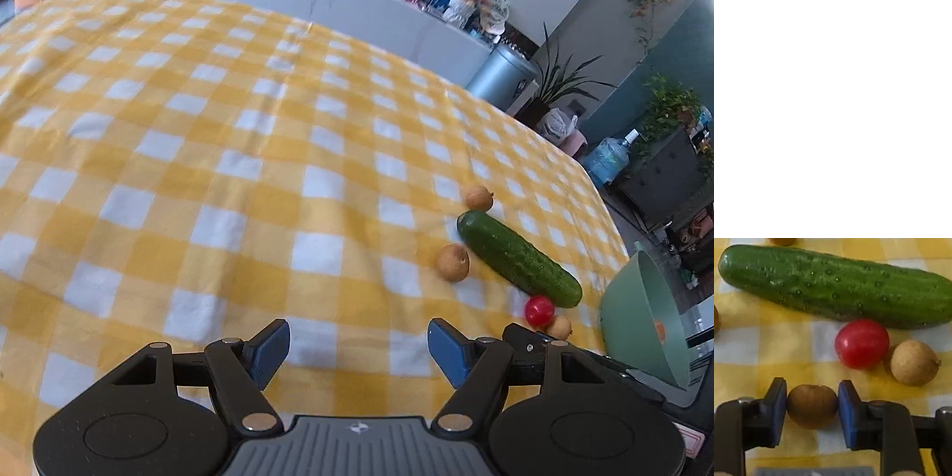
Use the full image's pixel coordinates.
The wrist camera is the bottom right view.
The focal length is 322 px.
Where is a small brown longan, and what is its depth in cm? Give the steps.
Pixel: (812, 406)
Edge pixels: (812, 384), (812, 429)
Size in pixels = 429 - 384 = 45 px
Real size ≈ 1.8 cm
Depth = focal length * real size / size in pixels = 322 * 1.8 / 45 = 12.9 cm
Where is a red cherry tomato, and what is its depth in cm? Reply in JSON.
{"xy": [860, 343], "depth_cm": 17.1}
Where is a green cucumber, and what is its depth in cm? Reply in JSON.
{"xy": [839, 291], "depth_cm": 18.1}
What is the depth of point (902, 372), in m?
0.16
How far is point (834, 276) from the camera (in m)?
0.18
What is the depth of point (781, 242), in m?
0.25
